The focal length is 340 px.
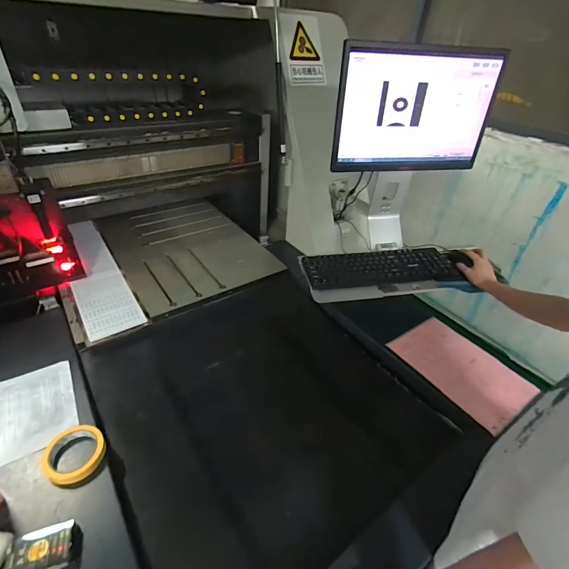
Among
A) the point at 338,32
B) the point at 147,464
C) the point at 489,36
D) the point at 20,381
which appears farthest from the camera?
the point at 489,36

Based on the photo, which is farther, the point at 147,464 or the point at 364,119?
the point at 364,119

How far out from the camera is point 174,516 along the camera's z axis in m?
0.617

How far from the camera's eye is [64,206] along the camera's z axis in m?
1.059

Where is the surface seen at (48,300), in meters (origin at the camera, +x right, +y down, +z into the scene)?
(-0.654, 0.044, 0.934)

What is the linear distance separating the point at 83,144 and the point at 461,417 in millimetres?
1282

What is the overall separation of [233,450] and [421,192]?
1.707 meters

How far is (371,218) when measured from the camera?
1.063m

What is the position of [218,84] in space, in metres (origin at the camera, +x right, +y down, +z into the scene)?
(-0.285, -0.861, 1.451)

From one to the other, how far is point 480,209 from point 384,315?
115.3cm

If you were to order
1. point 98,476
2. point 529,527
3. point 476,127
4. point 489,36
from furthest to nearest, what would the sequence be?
point 489,36 > point 476,127 > point 98,476 > point 529,527

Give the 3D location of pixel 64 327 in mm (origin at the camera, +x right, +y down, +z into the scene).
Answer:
(-571, 112, 872)

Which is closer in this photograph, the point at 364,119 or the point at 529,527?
the point at 529,527

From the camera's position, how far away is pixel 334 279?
2.964 feet

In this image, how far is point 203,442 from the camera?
2.210ft

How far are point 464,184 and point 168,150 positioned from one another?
1.389 metres

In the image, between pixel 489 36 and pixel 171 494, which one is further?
pixel 489 36

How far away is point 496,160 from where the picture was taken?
1513 millimetres

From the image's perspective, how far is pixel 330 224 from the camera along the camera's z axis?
3.993ft

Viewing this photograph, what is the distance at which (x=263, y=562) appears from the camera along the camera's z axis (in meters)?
0.548

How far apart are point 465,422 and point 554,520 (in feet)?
1.483

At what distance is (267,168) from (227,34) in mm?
524

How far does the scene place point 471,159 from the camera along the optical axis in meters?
0.961
